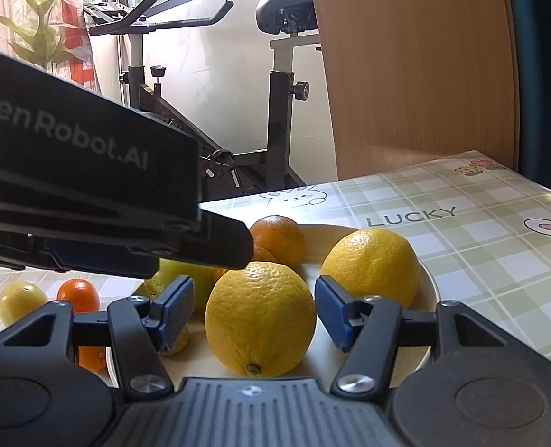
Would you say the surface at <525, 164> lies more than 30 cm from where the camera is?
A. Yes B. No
A
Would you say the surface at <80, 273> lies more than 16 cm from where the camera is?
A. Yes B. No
A
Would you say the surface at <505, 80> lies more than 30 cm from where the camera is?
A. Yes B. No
A
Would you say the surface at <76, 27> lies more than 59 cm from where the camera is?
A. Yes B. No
A
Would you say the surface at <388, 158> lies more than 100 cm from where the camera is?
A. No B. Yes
A
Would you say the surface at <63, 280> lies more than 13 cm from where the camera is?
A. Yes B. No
A
